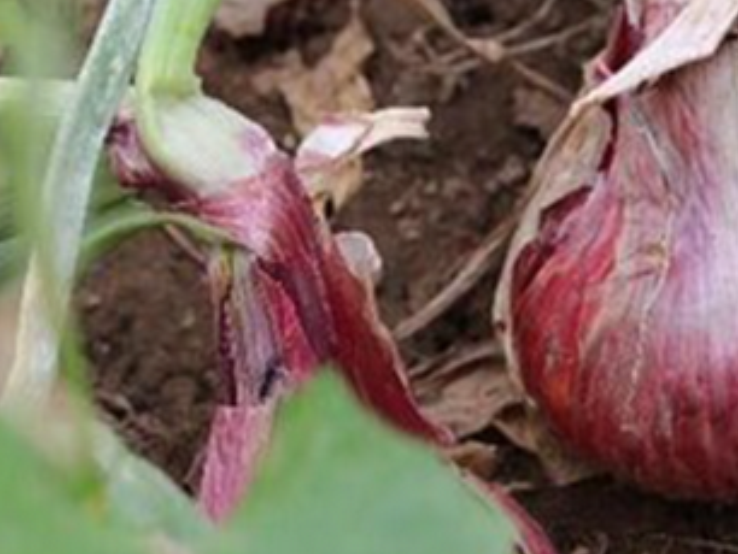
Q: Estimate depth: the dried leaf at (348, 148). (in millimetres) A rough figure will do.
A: 674 mm
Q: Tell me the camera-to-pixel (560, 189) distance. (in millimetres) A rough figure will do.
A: 698 mm
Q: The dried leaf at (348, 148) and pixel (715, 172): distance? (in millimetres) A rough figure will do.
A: 56 mm
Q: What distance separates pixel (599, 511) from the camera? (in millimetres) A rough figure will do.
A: 703 mm
